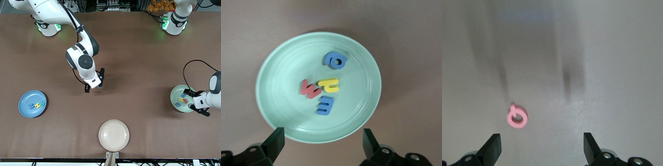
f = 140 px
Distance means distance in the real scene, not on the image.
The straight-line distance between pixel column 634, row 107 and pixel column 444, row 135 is 31.9cm.
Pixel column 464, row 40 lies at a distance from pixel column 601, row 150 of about 27.9cm.
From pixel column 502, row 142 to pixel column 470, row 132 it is 5.6cm.
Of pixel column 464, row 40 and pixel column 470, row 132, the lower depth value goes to pixel column 464, row 40.
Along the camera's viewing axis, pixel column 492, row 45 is 20.4cm out.
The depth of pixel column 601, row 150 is 23.8cm.
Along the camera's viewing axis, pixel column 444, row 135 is 23.9cm out.
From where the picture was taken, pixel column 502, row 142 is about 24.0cm away.
